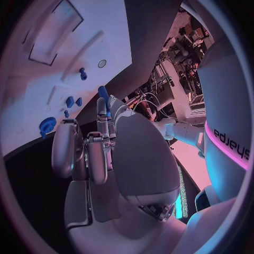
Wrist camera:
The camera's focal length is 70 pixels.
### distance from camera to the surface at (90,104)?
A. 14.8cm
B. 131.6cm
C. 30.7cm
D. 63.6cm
C

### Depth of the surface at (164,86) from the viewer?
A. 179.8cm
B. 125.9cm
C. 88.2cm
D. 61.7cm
B

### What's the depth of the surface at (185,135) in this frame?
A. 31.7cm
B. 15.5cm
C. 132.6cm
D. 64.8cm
A

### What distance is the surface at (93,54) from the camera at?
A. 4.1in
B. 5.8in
A

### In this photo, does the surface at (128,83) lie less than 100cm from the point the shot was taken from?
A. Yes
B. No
A

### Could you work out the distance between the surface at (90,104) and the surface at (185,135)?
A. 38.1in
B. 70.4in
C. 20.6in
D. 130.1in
C

